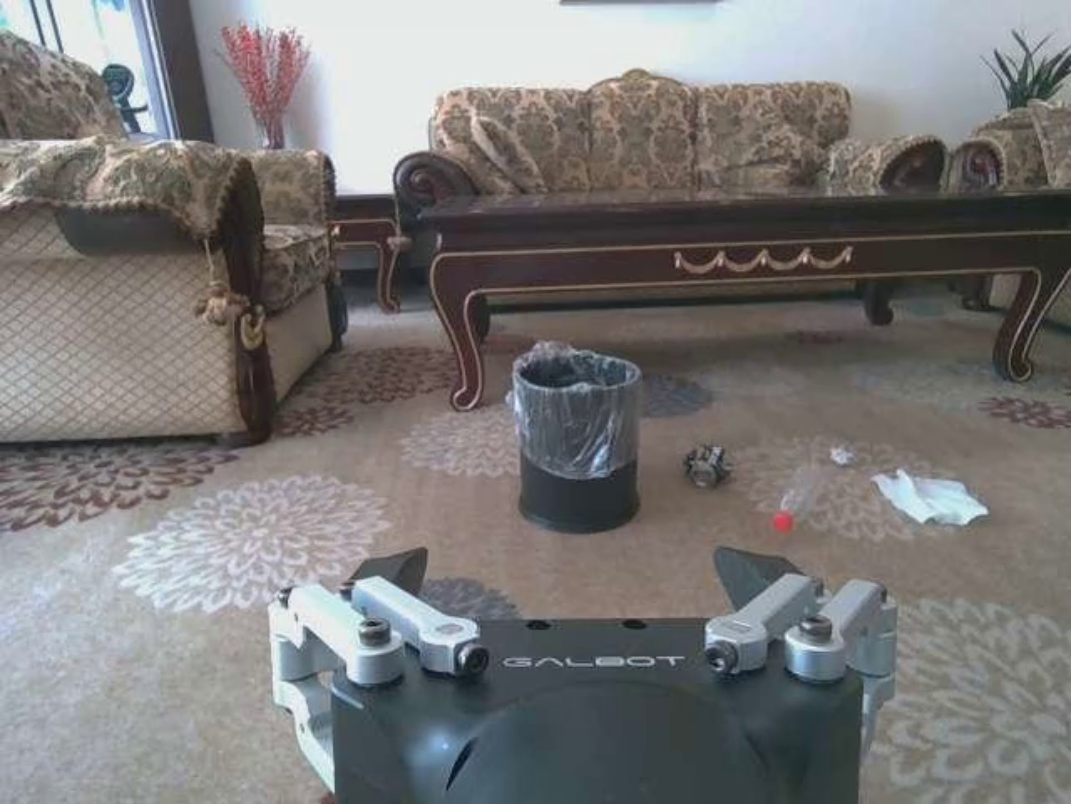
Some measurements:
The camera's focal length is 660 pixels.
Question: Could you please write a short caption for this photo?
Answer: A robot gripper faces a living room with ornate sofas, a dark wooden table and some litter on the carpet.

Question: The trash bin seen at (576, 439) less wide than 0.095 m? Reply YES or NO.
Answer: NO

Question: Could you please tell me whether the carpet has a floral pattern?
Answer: Yes, the carpet is decorated with large flower-like designs.

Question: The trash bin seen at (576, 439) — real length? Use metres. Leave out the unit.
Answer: 0.34

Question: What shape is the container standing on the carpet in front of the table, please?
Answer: It is cylindrical, with a round open top.

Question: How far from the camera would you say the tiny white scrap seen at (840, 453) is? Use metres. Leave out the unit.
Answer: 1.38

